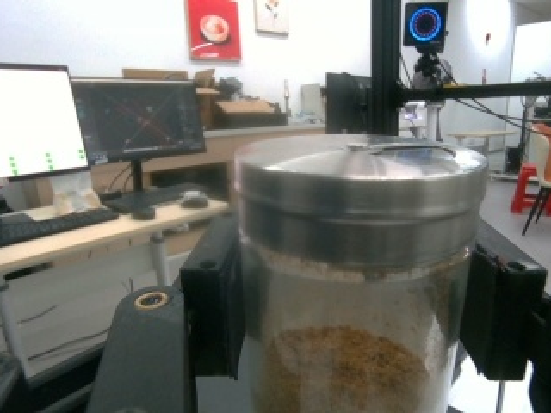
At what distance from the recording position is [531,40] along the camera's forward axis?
5529 mm

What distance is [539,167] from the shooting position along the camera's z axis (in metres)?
2.47

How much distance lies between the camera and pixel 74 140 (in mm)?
1340

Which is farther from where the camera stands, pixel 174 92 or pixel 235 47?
pixel 235 47

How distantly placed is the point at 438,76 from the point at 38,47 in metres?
2.39

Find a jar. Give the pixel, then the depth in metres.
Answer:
(357, 277), 0.054 metres

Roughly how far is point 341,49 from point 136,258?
121.49 inches

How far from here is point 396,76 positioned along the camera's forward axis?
130.7cm

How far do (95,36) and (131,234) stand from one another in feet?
6.55

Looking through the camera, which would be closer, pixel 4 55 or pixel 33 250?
pixel 33 250

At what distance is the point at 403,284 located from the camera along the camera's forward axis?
55 mm

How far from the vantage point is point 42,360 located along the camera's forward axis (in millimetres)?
1633

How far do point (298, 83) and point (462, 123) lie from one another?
284.4 cm

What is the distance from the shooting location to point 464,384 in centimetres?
41.7

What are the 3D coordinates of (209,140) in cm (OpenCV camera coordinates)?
(-45.3, -45.9, 264.1)

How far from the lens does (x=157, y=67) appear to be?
9.300ft

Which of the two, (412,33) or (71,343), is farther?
(71,343)

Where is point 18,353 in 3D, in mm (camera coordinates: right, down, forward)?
(-894, 514, 1370)
